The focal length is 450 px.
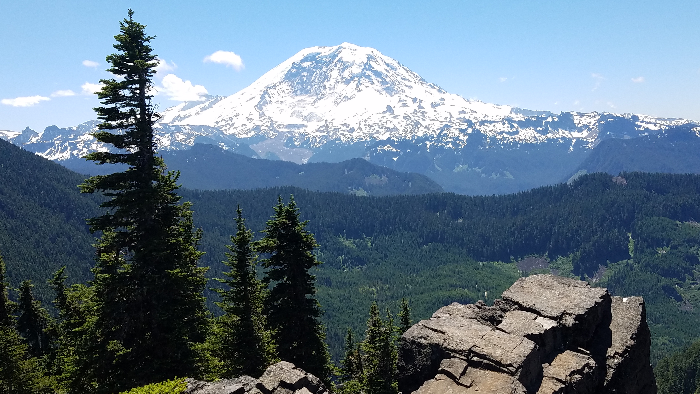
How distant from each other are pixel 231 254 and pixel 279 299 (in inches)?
212

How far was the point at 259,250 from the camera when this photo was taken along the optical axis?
118 feet

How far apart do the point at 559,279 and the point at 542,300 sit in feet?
13.4

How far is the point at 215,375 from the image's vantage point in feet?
107

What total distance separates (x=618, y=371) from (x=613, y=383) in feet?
2.71

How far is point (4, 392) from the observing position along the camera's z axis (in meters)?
32.9

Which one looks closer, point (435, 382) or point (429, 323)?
point (435, 382)

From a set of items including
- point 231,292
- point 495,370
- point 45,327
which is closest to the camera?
point 495,370

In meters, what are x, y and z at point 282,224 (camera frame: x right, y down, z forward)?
(-5.30, 2.24, 36.42)

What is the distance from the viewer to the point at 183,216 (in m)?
34.3

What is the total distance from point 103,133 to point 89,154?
3.30m

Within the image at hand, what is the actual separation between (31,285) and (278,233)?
35.1 m

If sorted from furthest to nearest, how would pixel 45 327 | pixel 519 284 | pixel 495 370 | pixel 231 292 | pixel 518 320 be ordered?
pixel 45 327
pixel 231 292
pixel 519 284
pixel 518 320
pixel 495 370

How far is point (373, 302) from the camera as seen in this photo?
52.0 meters

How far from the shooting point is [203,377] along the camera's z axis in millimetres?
31486

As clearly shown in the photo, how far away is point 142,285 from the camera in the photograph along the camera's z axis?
95.1ft

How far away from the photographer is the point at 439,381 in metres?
19.3

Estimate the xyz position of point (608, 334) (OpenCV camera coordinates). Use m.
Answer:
(14.29, 7.57, 24.09)

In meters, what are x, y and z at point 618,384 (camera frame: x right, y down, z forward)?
(13.75, 9.63, 22.42)

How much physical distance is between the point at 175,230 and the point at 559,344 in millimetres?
24794

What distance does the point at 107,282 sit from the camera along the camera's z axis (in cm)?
2913

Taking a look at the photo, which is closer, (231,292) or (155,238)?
(155,238)

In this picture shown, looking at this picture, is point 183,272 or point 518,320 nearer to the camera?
point 518,320
